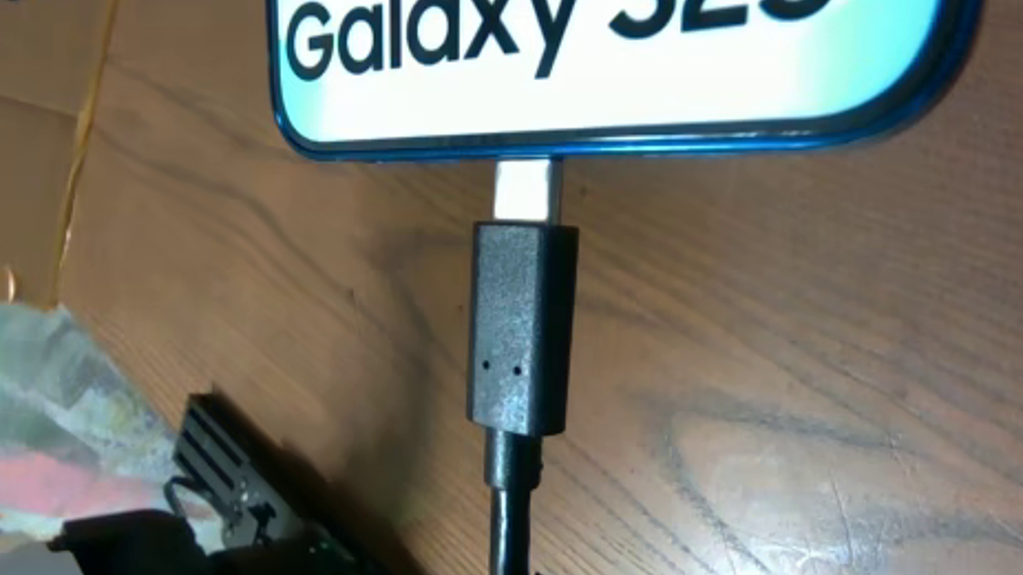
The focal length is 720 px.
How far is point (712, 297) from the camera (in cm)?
30.5
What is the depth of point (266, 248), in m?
0.518
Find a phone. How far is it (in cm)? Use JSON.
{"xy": [418, 71], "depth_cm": 7.6}
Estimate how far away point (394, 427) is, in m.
0.428
